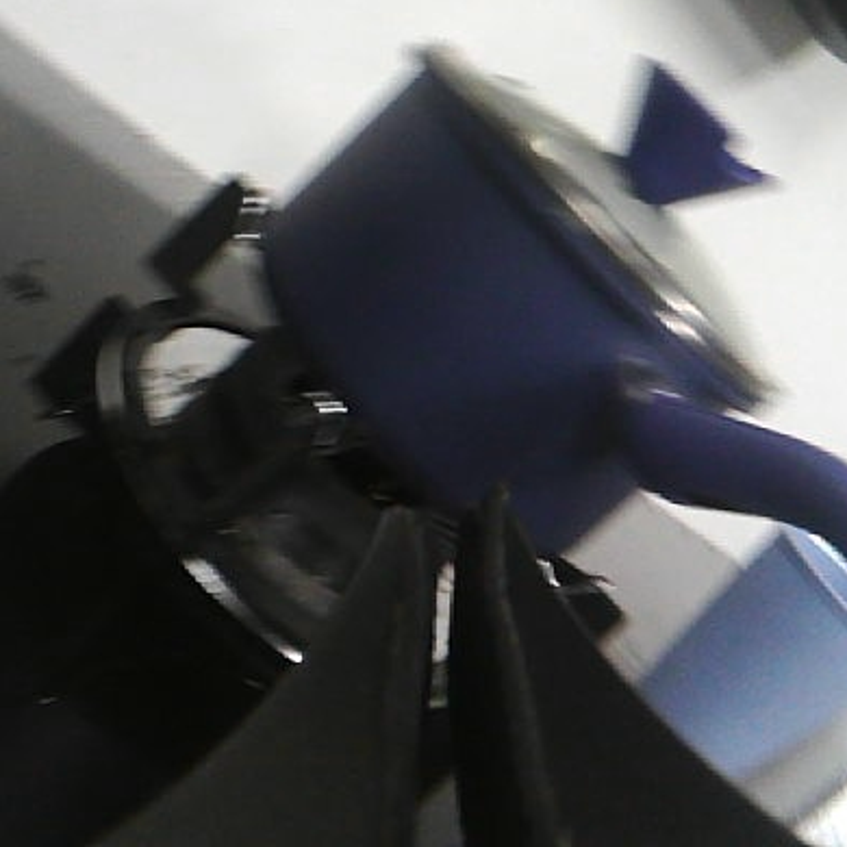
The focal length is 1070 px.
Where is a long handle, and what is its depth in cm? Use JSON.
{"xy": [839, 511], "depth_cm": 23.3}
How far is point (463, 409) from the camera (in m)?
0.299
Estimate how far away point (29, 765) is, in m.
0.226
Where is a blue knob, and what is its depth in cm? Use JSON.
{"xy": [683, 148], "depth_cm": 33.9}
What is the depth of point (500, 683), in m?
0.074
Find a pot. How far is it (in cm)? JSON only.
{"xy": [474, 329], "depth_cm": 29.4}
